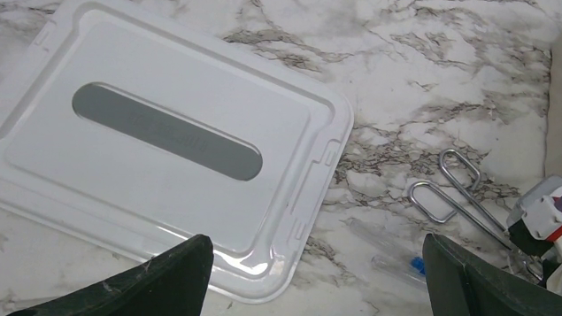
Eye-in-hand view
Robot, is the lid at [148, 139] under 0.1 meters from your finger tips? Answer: No
